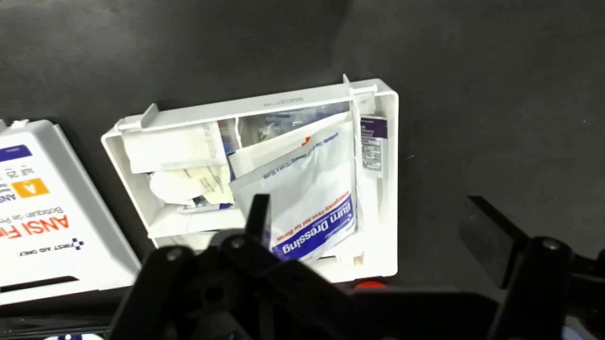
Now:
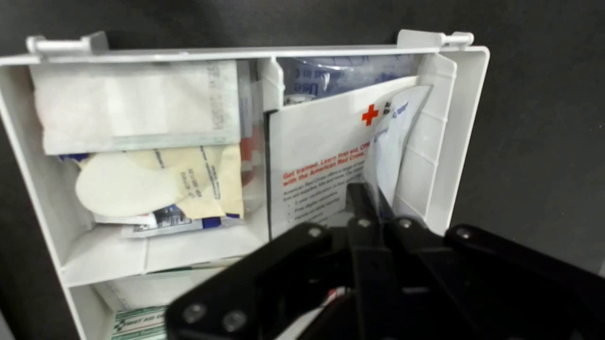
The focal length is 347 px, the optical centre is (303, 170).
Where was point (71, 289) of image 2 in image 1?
[155, 238]
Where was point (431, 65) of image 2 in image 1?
[353, 106]
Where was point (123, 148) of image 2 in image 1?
[167, 168]
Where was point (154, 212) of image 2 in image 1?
[192, 199]
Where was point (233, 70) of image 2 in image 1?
[216, 126]
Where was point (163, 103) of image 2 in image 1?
[182, 146]
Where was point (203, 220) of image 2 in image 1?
[220, 204]
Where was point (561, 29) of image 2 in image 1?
[509, 46]
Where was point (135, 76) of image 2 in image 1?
[166, 133]
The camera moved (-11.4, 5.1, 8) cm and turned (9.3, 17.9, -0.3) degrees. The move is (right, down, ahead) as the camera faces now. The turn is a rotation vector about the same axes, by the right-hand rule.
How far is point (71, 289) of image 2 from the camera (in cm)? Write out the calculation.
Same point in image 1: (155, 238)
Lens distortion: small
With the camera's turn undone = (155, 238) rotated by (-9.3, -17.9, 0.3) degrees = (-13, 321)
Parallax in x = -13 − 71 = -84 px
Pixels from centre = -13 − 303 = -316 px
Depth = (focal length × move right − pixels from centre × move ahead) ÷ parallax = (347 × (-11.4) − (-316) × 8) ÷ (-84) = (-3955.8 − (-2528)) ÷ (-84) = -1427.8 ÷ (-84) = 17.0 cm
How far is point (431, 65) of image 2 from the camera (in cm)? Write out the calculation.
Same point in image 1: (353, 106)
Lens distortion: small
With the camera's turn undone = (353, 106) rotated by (-9.3, -17.9, 0.3) degrees = (244, 163)
Parallax in x = 244 − 431 = -187 px
Pixels from centre = 244 − 303 = -59 px
Depth = (focal length × move right − pixels from centre × move ahead) ÷ parallax = (347 × (-11.4) − (-59) × 8) ÷ (-187) = (-3955.8 − (-472)) ÷ (-187) = -3483.8 ÷ (-187) = 18.6 cm
